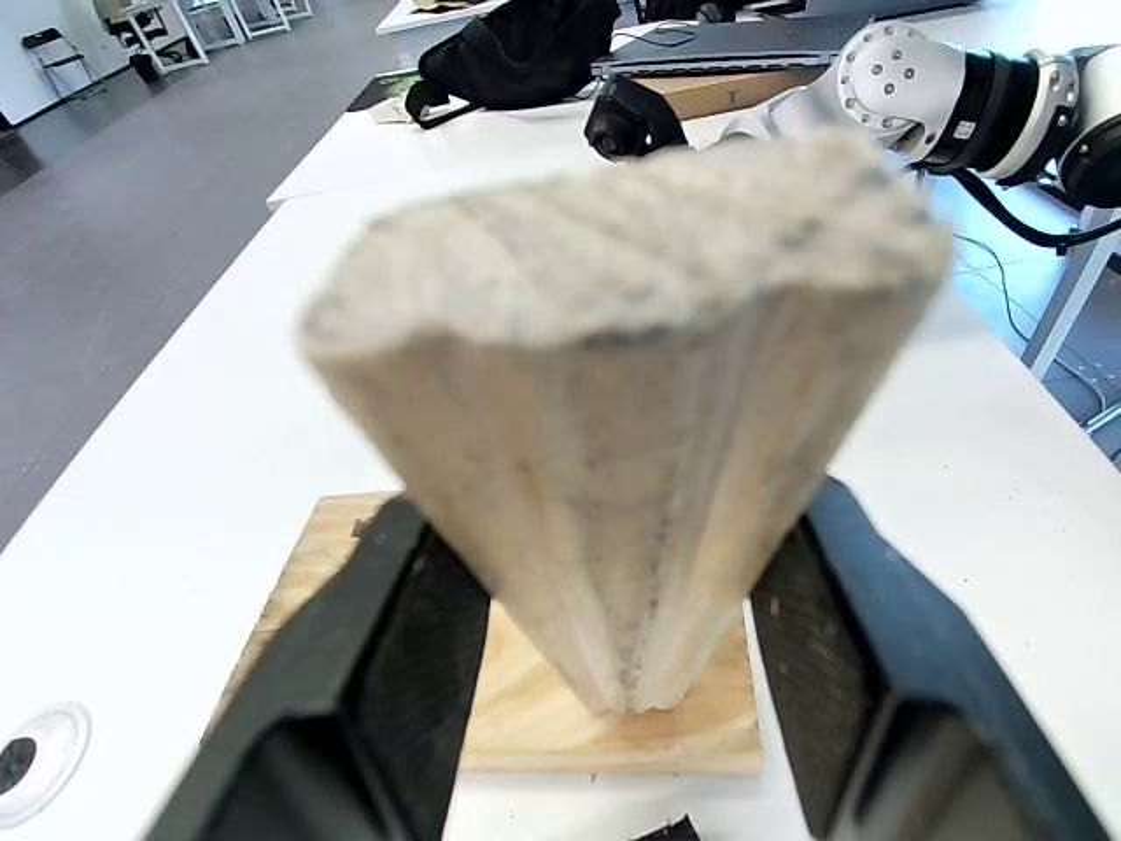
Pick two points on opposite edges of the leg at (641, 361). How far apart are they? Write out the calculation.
Actual size ≈ 6.0 cm
Endpoints: (440, 532), (883, 157)
Apparent size = √((883 − 440)² + (532 − 157)²) = 580 px
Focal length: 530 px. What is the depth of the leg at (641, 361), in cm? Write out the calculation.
Depth = focal length × actual size ÷ apparent size = 530 × 6.0 ÷ 580 = 5.5 cm
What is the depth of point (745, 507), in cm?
6.0
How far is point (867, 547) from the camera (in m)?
0.06
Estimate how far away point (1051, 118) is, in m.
0.29
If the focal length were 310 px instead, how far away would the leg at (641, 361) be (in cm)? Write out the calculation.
Depth = focal length × actual size ÷ apparent size = 310 × 6.0 ÷ 580 = 3.2 cm
